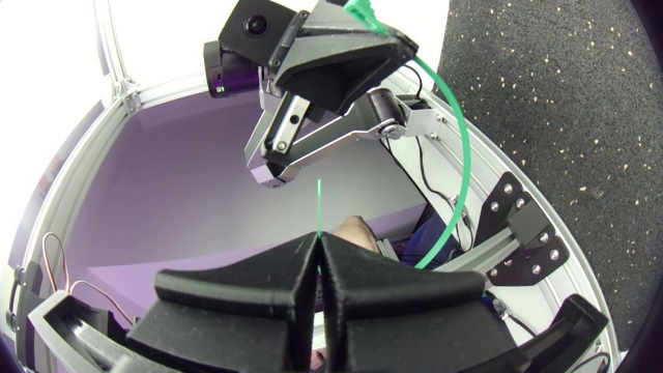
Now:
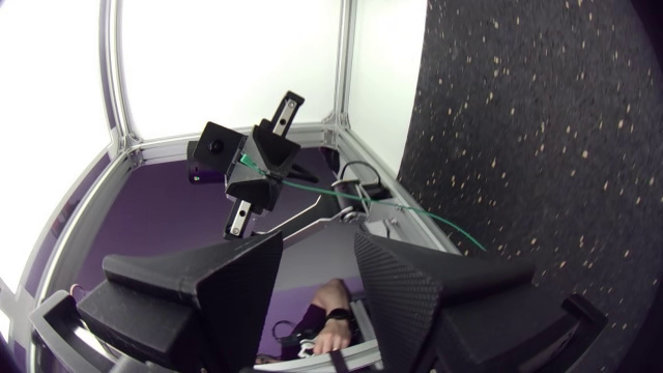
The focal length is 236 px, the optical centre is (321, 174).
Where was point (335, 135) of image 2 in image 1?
hidden
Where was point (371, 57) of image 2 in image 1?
out of view
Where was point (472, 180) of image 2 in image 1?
[525, 79]
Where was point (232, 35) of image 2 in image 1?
out of view
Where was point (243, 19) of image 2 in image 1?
out of view
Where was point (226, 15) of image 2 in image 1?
out of view
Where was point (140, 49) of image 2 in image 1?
out of view
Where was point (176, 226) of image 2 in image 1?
[181, 183]
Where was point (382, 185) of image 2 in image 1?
[420, 95]
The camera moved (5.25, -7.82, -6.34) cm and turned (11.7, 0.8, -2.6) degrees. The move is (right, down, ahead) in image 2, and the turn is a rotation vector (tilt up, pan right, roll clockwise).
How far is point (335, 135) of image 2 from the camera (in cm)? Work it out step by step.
Match in image 1: hidden, so can't triangulate
Depth by eye ≈ 77.2 cm
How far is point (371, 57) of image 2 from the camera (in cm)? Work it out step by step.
Match in image 1: out of view, so can't triangulate
Depth by eye ≈ 55.2 cm
